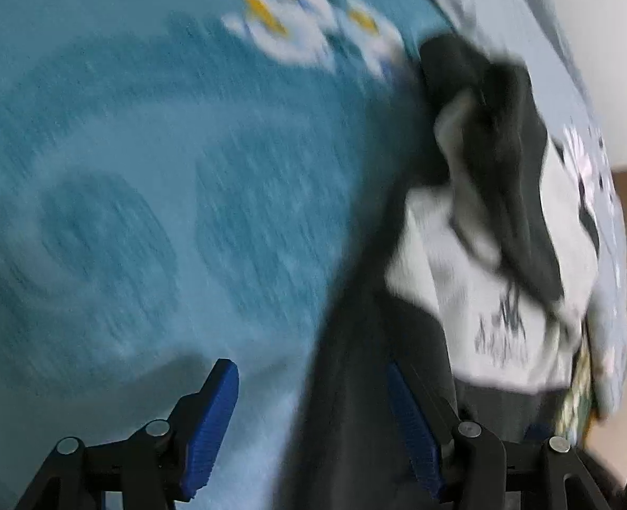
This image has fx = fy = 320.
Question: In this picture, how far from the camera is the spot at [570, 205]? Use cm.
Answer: 28.4

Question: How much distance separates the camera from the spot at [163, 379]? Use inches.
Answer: 4.8

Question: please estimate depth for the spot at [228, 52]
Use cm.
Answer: 15.6

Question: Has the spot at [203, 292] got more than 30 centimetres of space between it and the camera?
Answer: no

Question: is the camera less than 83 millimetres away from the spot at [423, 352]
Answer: no

